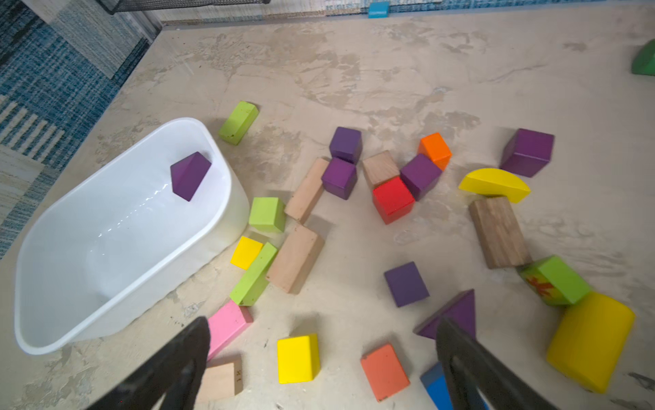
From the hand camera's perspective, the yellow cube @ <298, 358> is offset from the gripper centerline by 10.8 centimeters down.
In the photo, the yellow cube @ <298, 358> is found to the left of the gripper.
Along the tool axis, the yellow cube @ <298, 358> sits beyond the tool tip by 5.6 centimeters.
